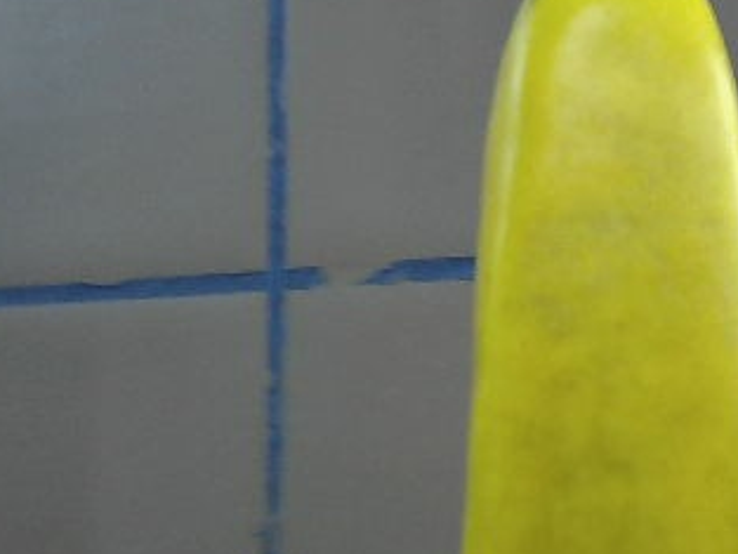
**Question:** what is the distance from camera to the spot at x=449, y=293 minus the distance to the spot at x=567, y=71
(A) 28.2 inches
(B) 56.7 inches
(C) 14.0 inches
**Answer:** (C) 14.0 inches

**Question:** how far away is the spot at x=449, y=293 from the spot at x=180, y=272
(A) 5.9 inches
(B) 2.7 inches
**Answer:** (A) 5.9 inches

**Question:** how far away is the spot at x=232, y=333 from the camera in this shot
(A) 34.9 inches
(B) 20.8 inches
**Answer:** (B) 20.8 inches

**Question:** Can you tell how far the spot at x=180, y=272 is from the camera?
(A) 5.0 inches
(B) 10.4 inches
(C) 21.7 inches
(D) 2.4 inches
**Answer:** (C) 21.7 inches

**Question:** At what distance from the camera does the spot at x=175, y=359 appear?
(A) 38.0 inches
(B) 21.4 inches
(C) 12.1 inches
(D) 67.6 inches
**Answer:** (B) 21.4 inches

